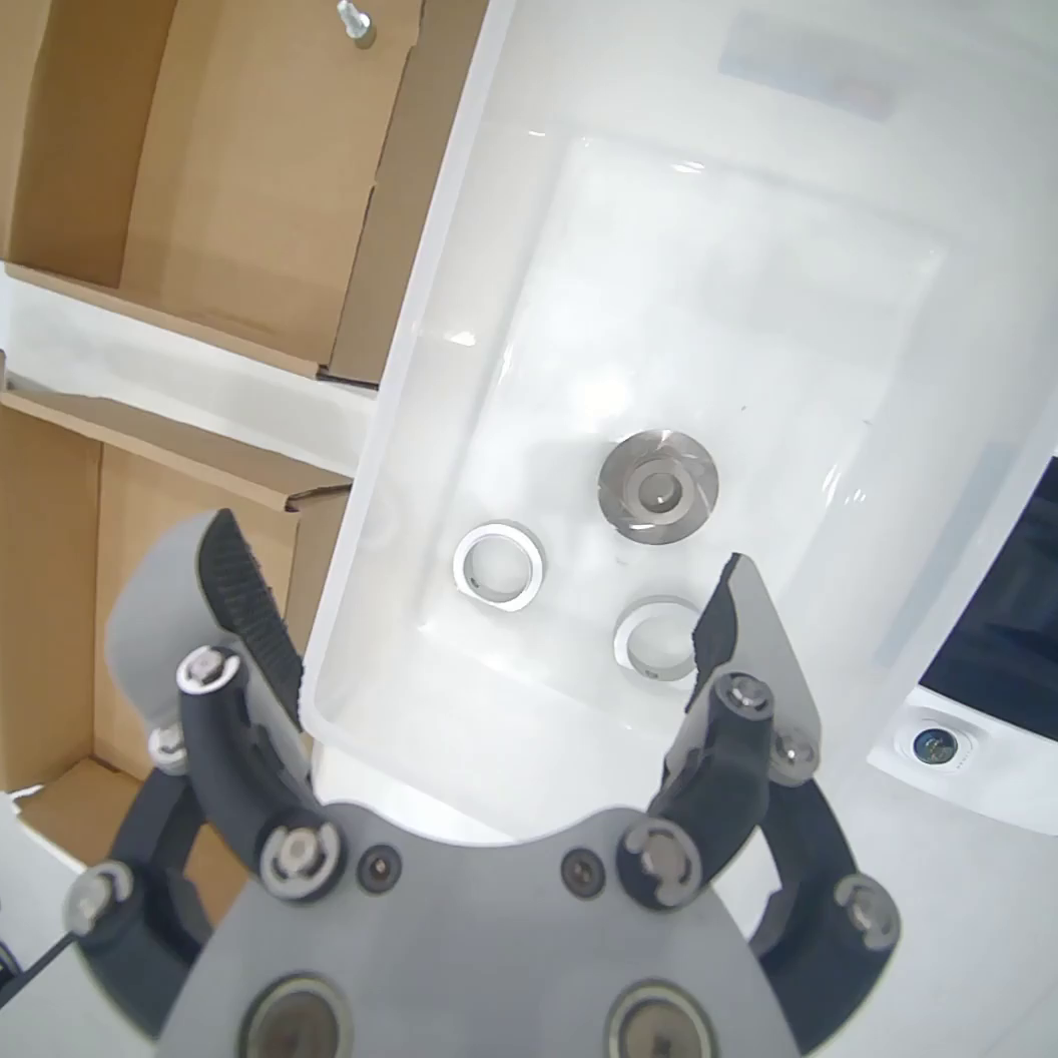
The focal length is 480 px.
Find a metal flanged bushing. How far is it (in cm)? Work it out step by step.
Pixel: (659, 483)
Opposite edges: (598, 487), (717, 487)
Size in the image = 717 - 598 = 119 px
Real size ~ 5.5 cm
Distance from the camera = focal length * real size / size in the image = 480 * 5.5 / 119 = 22.2 cm
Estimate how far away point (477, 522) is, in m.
0.267
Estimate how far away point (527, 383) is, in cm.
24.6
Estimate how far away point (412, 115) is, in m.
0.184
